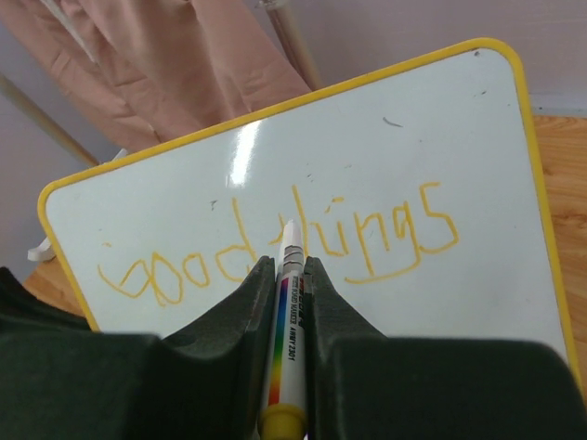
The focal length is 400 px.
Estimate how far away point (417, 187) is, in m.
0.258
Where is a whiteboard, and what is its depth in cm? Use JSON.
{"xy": [389, 159], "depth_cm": 25.6}
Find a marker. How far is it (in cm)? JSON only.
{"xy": [283, 416], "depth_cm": 7.5}
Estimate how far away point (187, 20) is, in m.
0.302
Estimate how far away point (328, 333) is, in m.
0.080
